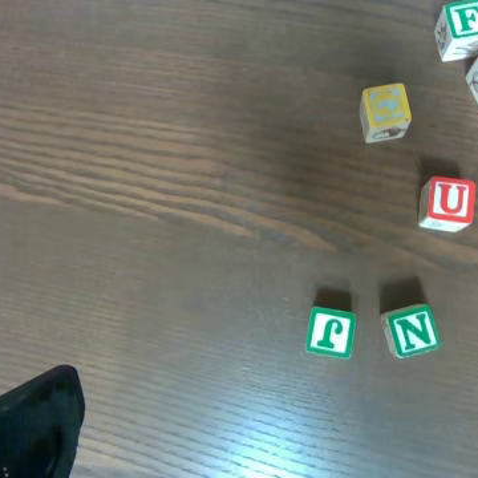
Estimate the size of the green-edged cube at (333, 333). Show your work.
Real size ≈ 3.0 cm
Edges: (308, 329), (353, 336)
Size in the image = √((353 - 308)² + (336 - 329)²) = 46 px
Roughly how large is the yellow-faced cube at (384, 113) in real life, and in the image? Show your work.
Real size ≈ 3.7 cm
Edges: (380, 87), (389, 138)
Size in the image = √((389 - 380)² + (138 - 87)²) = 52 px
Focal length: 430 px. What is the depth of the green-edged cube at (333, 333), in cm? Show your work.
Distance from the camera = focal length · real size / size in the image = 430 · 3.0 / 46 = 28.0 cm
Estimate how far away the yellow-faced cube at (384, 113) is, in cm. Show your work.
Distance from the camera = focal length · real size / size in the image = 430 · 3.7 / 52 = 30.6 cm
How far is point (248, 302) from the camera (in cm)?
32.2
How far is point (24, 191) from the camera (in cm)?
34.9
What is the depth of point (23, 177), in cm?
35.1
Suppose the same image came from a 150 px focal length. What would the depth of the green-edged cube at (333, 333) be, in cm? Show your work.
Distance from the camera = focal length · real size / size in the image = 150 · 3.0 / 46 = 9.8 cm
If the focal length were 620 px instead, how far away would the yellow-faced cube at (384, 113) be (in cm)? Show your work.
Distance from the camera = focal length · real size / size in the image = 620 · 3.7 / 52 = 44.1 cm
